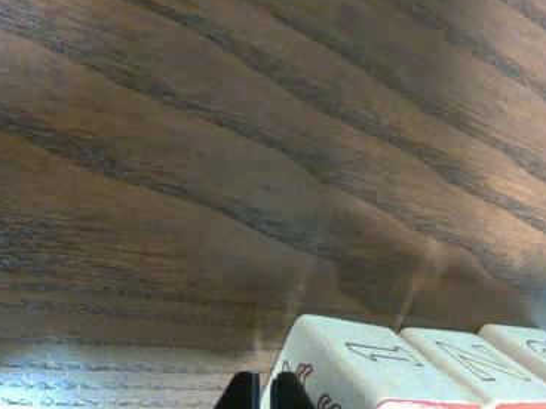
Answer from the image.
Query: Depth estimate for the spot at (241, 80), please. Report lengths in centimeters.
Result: 8.5 centimeters
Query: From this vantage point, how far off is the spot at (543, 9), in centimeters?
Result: 11.0 centimeters
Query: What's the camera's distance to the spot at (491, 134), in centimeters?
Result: 11.6 centimeters
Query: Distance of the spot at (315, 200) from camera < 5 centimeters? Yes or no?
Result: No
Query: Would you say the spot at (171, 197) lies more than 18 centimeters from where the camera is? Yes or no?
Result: No
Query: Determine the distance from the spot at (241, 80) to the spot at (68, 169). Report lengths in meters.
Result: 0.033 meters
